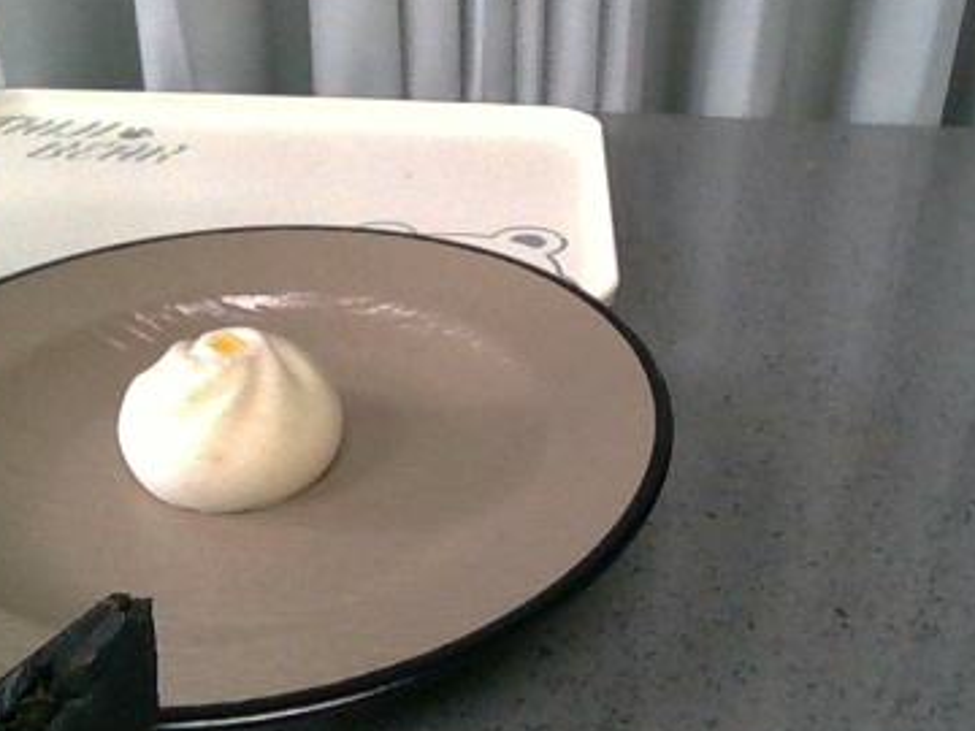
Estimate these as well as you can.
The bun sideways from the fingers: how far?
a: left: 7.1 cm
b: right: 7.1 cm
a
The plate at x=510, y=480 sideways from the fingers: how far in centimeters?
left: 0.1 cm
Does the TCP fall short of the bun after 20 cm along its heading?
a: Yes
b: No
b
How far ahead along the tool axis is the plate from the TCP?
a: 31.6 cm
b: 16.0 cm
c: 8.1 cm
b
